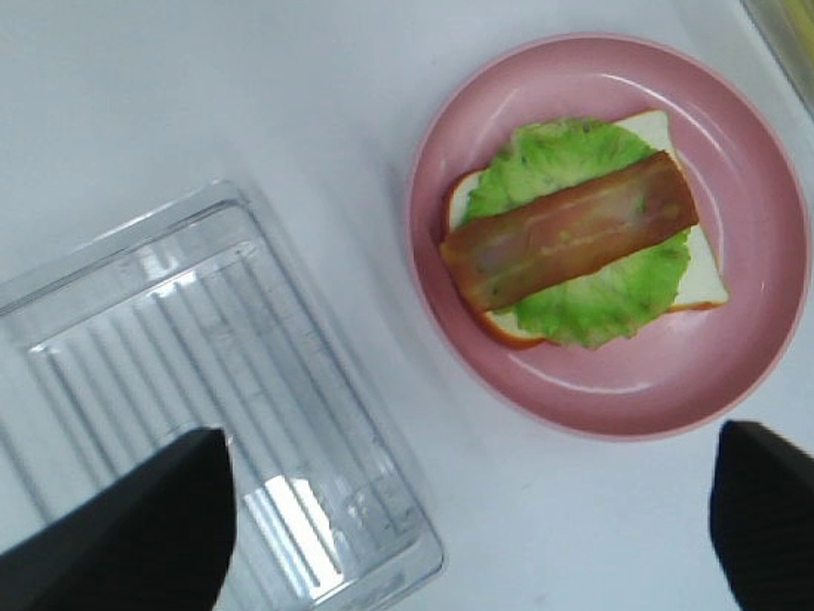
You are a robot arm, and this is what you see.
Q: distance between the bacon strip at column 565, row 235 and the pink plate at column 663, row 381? Approximately 9.5 cm
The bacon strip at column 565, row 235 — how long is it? Approximately 12.5 cm
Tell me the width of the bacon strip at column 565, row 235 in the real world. Approximately 4.2 cm
